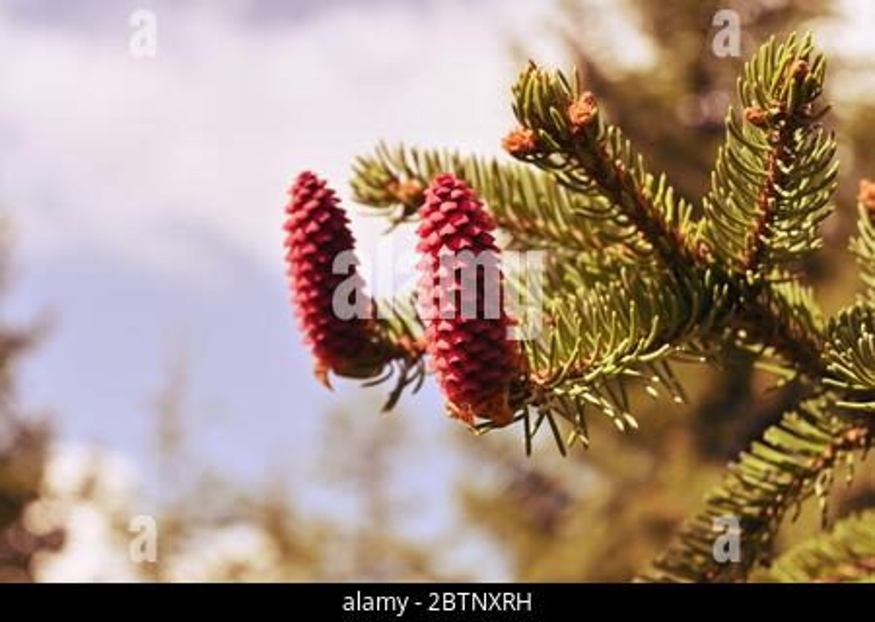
Tip to tip, the red spruce cone at pixel (448, 315) measures about 5 centimeters.
